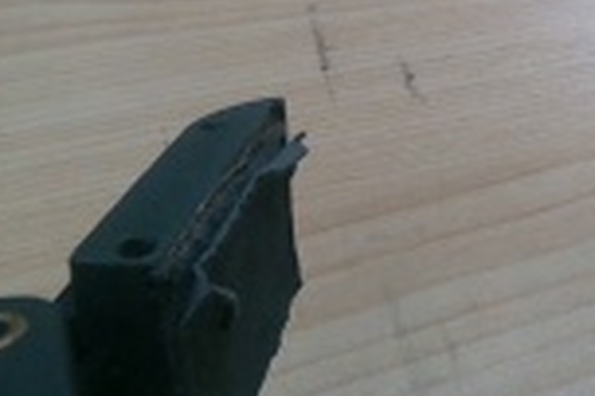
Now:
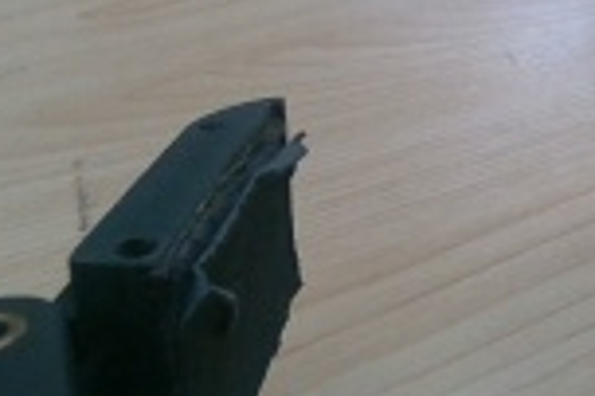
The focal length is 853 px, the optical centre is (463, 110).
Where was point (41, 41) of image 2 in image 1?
out of view
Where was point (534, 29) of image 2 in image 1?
out of view
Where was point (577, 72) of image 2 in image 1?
out of view
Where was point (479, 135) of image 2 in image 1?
out of view
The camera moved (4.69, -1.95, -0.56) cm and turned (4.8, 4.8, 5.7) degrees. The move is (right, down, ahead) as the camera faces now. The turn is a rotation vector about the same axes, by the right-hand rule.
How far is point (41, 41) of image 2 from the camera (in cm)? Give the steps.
Match in image 1: out of view, so can't triangulate
Depth ≈ 30.0 cm
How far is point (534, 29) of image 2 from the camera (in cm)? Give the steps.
Match in image 1: out of view, so can't triangulate
Depth ≈ 30.5 cm
